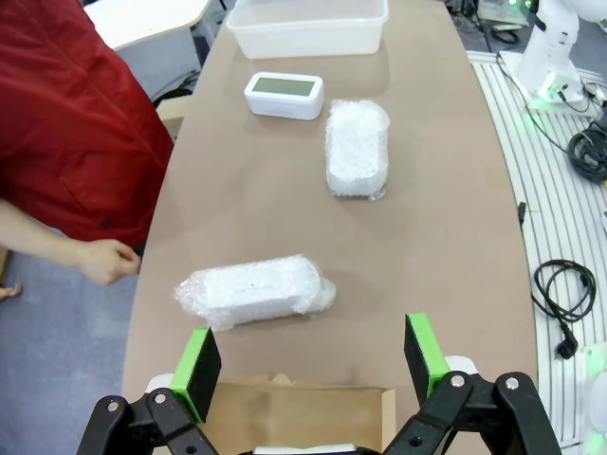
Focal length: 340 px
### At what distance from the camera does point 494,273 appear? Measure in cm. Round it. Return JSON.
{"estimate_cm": 44}

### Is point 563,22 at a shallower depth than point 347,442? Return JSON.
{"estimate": false}

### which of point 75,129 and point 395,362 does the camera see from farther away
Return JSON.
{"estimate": "point 75,129"}

